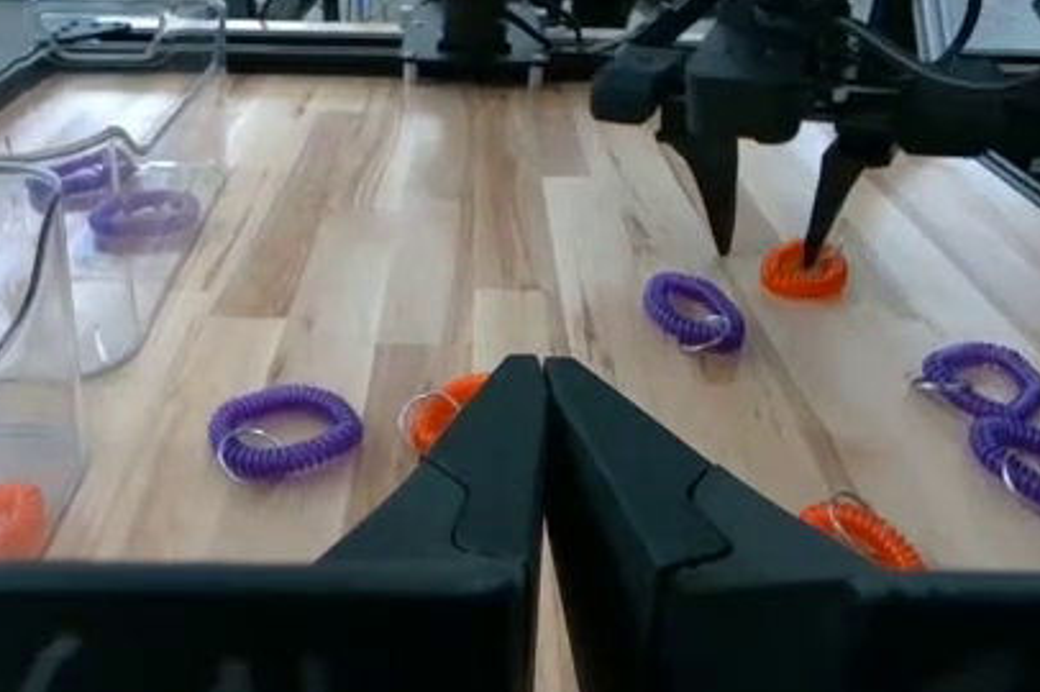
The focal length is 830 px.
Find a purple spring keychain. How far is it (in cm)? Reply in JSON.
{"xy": [257, 465], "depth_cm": 29.3}
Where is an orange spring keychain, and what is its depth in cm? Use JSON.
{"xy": [877, 531], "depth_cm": 26.9}
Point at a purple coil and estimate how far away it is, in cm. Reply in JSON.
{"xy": [1002, 439], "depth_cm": 31.8}
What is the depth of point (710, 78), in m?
0.35
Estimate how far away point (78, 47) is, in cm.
68.8
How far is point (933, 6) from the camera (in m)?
0.65
